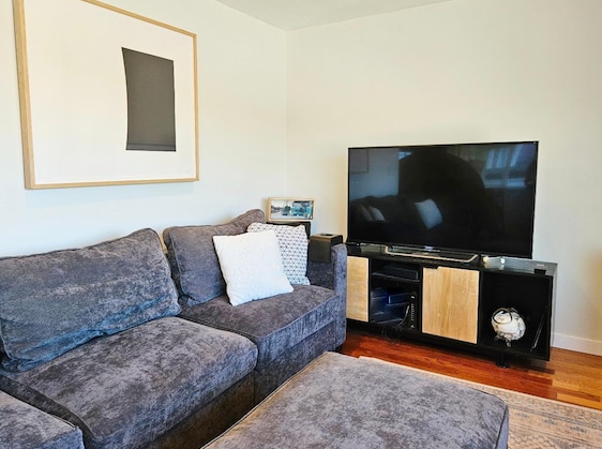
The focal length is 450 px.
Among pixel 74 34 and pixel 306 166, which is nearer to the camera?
pixel 74 34

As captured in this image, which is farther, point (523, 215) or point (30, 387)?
point (523, 215)

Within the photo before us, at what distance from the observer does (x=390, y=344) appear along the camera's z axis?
3139 mm

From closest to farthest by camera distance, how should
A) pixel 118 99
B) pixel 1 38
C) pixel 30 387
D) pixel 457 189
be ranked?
pixel 30 387 → pixel 1 38 → pixel 118 99 → pixel 457 189

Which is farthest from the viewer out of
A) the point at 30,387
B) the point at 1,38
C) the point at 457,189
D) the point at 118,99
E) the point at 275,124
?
the point at 275,124

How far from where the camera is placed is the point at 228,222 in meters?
3.18

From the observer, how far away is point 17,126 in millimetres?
2048

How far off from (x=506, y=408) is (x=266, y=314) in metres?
1.17

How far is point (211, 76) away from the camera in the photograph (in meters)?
3.11

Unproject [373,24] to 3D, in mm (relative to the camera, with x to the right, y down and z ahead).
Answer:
(560, -1554, 3445)

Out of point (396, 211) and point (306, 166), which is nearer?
point (396, 211)

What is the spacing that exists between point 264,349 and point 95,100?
1563mm

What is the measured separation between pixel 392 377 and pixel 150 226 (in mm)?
1755

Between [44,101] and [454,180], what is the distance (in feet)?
7.86

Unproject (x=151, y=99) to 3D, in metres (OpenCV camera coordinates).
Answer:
(-0.89, -0.75, 2.63)

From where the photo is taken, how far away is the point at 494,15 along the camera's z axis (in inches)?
119

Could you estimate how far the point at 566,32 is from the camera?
2822 mm

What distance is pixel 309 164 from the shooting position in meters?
3.88

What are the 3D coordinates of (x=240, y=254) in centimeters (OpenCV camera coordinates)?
(-35, 17, 257)

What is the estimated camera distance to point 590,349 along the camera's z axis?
2991 mm

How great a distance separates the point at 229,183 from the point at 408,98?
4.92 feet

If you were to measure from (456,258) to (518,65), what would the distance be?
135 cm

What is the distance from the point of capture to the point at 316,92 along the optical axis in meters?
3.78
